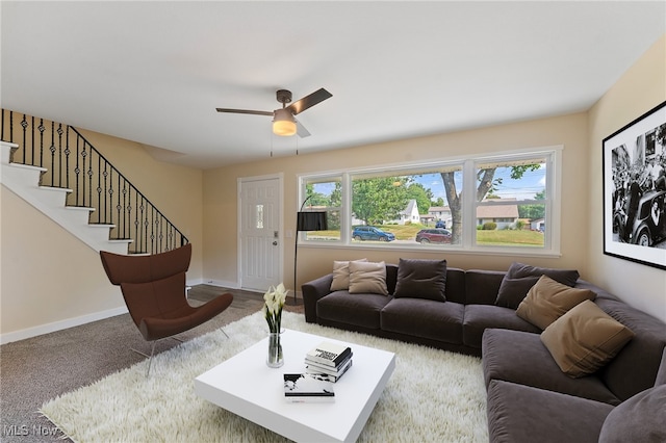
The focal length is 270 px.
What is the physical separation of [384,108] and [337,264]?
204 cm

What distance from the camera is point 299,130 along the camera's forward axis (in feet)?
8.45

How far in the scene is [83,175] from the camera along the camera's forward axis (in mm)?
3924

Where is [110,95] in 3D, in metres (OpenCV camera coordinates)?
(-2.05, -1.17, 2.47)

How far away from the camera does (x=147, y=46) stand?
1798 millimetres

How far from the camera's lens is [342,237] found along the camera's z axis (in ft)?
14.0

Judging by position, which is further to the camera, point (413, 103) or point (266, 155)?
point (266, 155)

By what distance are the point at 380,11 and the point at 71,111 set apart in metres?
3.33

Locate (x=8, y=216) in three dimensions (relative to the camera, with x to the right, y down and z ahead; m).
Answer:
(-3.48, -0.05, 2.88)

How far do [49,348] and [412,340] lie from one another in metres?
3.66

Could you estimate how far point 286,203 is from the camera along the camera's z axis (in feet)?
15.2

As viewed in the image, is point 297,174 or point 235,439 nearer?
point 235,439

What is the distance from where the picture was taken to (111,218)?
4.26 m

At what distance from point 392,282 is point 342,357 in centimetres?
177

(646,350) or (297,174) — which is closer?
(646,350)

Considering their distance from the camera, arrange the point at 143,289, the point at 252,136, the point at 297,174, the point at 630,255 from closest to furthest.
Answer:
the point at 630,255 → the point at 143,289 → the point at 252,136 → the point at 297,174

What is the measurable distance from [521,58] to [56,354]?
4754 millimetres

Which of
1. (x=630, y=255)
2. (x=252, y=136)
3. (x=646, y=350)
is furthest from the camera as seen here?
(x=252, y=136)

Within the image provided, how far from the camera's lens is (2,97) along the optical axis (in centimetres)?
254

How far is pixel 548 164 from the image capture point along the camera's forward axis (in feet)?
10.2

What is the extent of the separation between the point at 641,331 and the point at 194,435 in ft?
8.49

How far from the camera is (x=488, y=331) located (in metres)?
2.17

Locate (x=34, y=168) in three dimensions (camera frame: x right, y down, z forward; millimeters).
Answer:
(-3374, -595, 3031)
